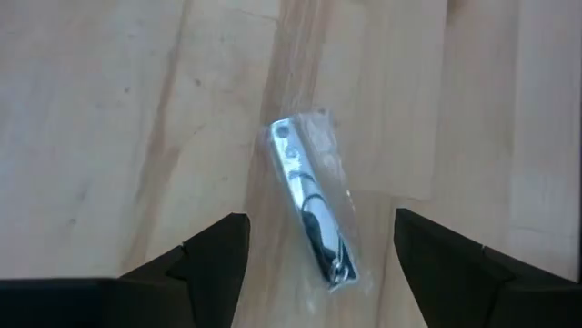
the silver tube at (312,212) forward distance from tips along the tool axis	1.9 cm
